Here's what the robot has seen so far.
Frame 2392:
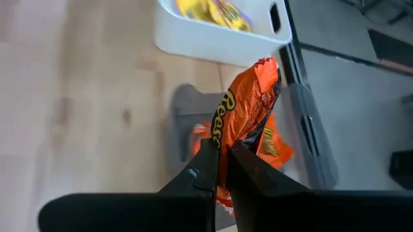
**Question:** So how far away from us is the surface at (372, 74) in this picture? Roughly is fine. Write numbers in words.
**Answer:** two hundred twelve centimetres

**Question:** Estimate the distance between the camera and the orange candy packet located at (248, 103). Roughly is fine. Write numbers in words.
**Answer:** ten centimetres

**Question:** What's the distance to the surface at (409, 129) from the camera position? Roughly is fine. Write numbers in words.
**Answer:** two hundred five centimetres

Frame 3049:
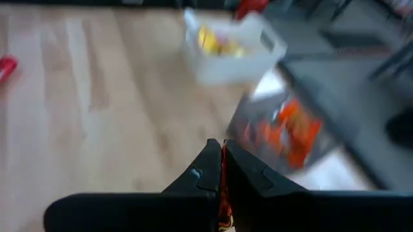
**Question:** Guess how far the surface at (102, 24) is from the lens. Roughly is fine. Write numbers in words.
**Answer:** forty-four centimetres

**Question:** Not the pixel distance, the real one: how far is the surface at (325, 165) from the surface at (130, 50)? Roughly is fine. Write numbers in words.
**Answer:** forty-four centimetres

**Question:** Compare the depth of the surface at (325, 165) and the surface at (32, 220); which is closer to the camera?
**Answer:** the surface at (32, 220)

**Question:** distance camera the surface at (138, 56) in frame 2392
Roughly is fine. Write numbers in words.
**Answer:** twenty-nine centimetres

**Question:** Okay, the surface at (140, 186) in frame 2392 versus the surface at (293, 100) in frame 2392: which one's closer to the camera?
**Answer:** the surface at (140, 186) in frame 2392

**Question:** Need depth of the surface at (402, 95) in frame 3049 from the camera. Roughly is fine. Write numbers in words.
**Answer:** two hundred forty centimetres

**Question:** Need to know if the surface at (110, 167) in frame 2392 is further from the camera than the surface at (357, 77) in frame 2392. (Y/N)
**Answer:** N

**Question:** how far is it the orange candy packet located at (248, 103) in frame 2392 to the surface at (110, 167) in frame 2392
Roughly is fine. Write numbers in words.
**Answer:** twenty centimetres

